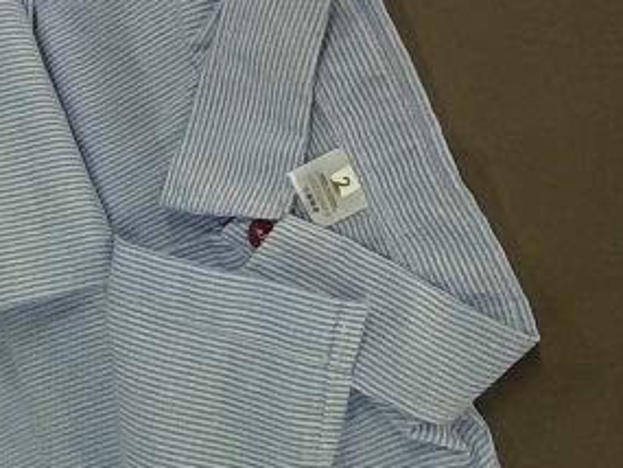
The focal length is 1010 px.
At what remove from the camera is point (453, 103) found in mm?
378

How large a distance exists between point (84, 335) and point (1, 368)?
0.05m

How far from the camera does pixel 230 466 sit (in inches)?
14.63

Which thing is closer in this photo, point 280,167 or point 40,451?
point 280,167

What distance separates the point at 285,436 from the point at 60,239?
0.12 meters

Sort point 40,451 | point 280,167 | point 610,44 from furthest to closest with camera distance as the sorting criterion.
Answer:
point 40,451 → point 280,167 → point 610,44

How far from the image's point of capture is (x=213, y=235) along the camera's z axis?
0.40 metres

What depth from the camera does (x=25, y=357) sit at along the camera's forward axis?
43.1 centimetres

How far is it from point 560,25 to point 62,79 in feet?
0.66

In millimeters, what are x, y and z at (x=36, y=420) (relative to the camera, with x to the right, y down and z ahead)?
(-118, 81, 426)

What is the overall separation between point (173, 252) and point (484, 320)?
124 mm

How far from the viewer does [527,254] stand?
1.221 ft

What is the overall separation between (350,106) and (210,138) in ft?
0.19

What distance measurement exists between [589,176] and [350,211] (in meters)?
0.08

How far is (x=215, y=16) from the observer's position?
0.41 m

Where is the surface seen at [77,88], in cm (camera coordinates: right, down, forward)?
(-9.9, -6.2, 42.1)

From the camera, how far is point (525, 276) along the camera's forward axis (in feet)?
1.22

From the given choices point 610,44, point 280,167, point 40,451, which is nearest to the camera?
point 610,44

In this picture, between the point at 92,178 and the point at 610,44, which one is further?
the point at 92,178

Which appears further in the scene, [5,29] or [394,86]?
[5,29]

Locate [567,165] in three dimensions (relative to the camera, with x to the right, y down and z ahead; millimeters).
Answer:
(89, -24, 367)

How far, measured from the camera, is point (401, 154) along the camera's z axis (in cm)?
37.7

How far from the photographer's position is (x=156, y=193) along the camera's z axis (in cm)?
41.0
